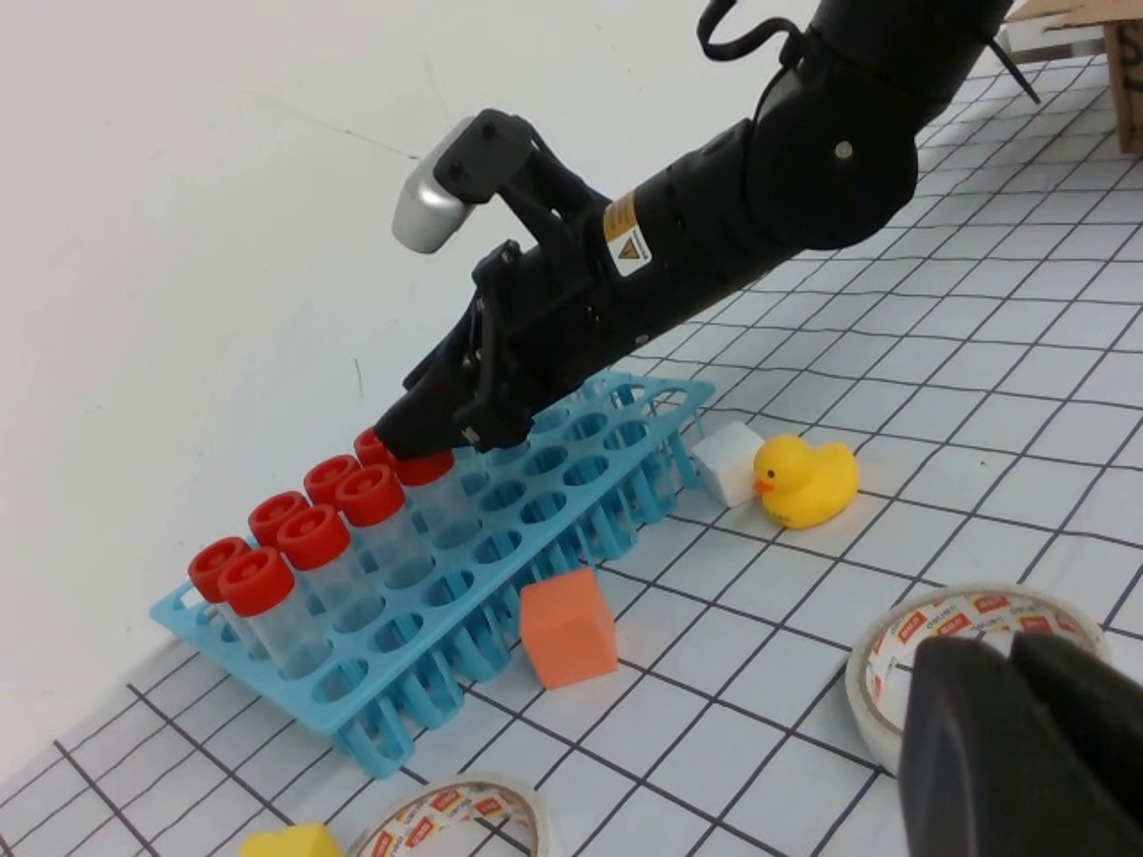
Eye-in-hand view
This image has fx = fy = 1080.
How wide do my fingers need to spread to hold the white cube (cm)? 3.4
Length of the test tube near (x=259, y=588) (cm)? 6.0
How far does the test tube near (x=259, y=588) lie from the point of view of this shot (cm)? 46.1
